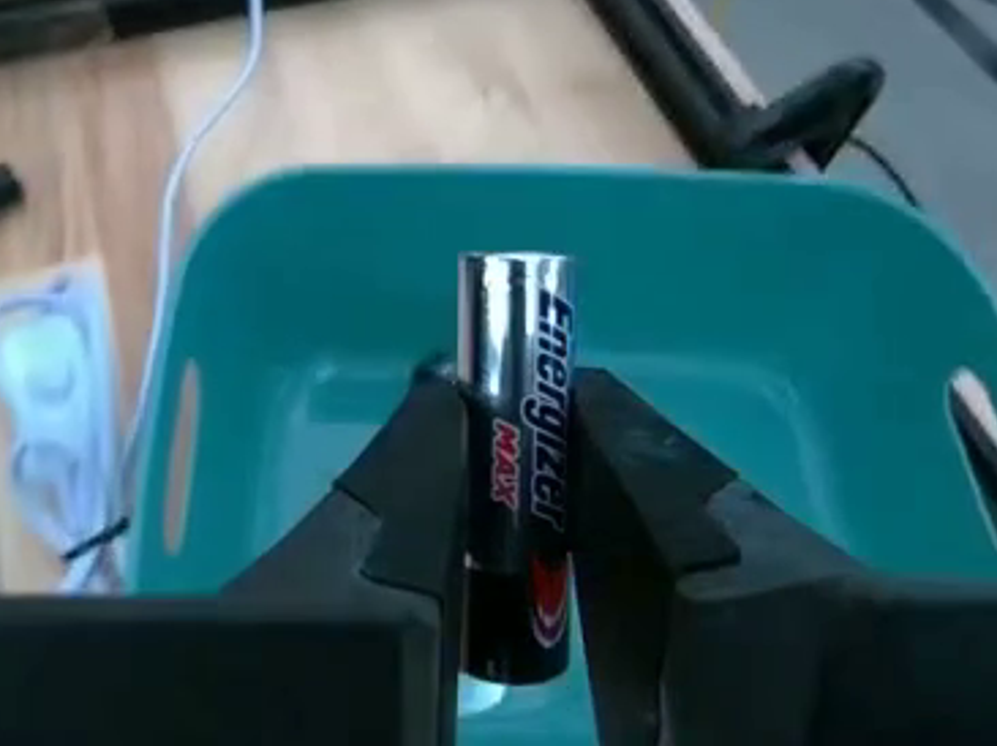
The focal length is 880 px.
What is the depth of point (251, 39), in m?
0.36
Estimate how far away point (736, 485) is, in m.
0.07
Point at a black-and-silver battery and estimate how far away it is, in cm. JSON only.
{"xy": [516, 426], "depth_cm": 9.5}
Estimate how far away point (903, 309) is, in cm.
24.0
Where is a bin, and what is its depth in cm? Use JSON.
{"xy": [747, 317], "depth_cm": 27.6}
